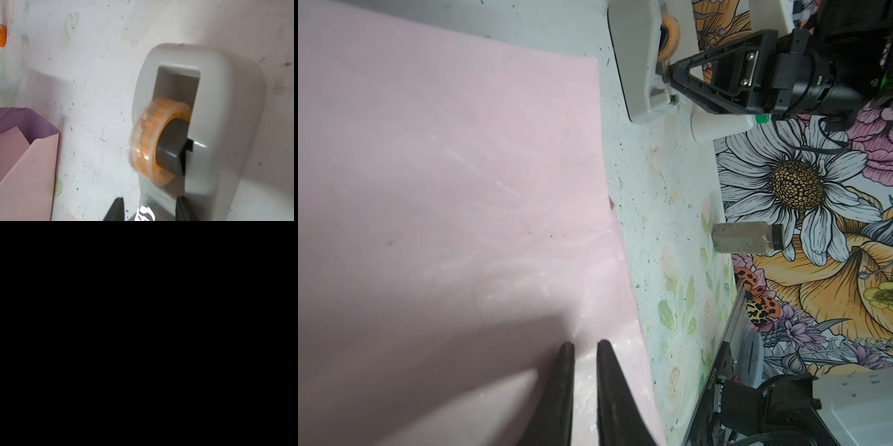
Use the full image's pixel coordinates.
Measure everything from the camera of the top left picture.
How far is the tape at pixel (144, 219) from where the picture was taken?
0.109 m
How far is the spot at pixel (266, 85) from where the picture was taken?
0.097 m
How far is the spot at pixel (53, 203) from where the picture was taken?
0.271 m
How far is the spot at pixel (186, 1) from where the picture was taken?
0.130 m
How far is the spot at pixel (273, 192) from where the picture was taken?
0.095 m
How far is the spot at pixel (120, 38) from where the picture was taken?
0.177 m
